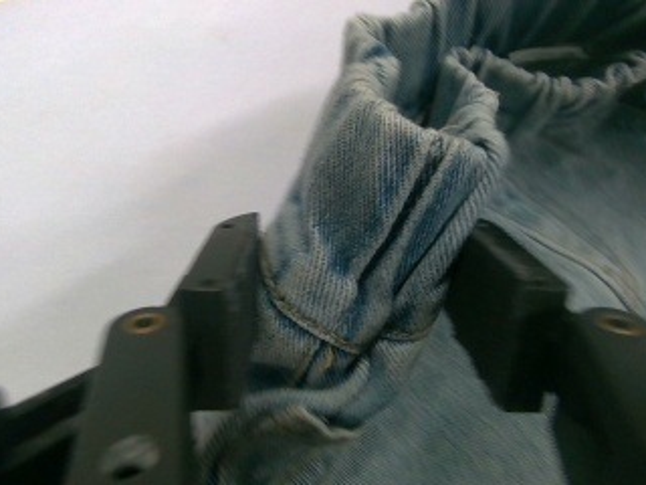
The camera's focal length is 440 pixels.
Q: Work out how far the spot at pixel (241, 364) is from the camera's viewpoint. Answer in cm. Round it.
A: 8 cm
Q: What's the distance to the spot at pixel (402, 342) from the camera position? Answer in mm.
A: 98 mm
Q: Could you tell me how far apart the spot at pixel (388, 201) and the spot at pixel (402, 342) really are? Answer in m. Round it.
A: 0.03 m
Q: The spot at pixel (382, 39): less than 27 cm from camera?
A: Yes
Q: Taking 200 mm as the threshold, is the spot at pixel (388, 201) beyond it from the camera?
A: No
